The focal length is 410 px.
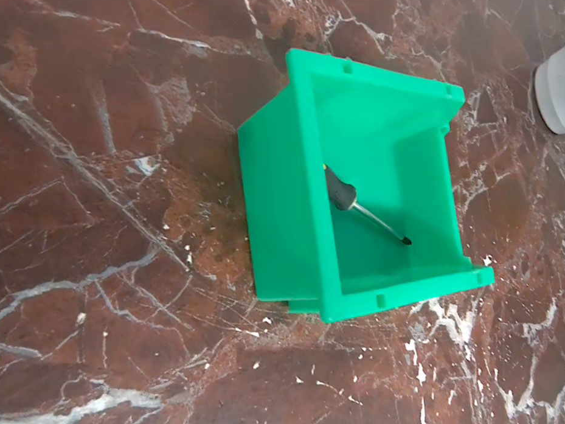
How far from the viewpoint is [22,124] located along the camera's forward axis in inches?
7.77

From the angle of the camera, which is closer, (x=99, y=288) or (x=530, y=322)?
(x=99, y=288)

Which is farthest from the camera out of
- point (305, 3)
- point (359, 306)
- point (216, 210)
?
point (305, 3)

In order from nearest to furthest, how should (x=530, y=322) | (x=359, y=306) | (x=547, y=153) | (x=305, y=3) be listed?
(x=359, y=306)
(x=305, y=3)
(x=530, y=322)
(x=547, y=153)

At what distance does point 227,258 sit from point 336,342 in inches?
3.75

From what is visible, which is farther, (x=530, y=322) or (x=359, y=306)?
(x=530, y=322)

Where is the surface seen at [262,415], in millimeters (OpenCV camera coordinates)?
(-11, 112, 236)

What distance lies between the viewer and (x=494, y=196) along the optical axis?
418 mm

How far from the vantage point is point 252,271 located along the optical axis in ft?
0.816

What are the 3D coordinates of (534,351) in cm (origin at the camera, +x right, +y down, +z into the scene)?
(26.6, 13.9, 41.3)

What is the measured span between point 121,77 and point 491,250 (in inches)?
14.04

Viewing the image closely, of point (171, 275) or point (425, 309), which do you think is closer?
point (171, 275)

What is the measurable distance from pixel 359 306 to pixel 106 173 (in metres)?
0.141

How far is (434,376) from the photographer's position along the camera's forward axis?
323mm

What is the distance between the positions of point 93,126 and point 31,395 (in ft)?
0.394

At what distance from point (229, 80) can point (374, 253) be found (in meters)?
0.154

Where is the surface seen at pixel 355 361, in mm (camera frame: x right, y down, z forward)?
(52, 98, 280)

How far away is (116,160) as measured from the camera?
21.7 cm

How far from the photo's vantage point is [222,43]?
0.869ft

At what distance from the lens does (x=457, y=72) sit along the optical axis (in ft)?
1.361

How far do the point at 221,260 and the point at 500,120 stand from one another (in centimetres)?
37.2

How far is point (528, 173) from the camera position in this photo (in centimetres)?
46.6

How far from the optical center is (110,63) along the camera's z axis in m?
0.224
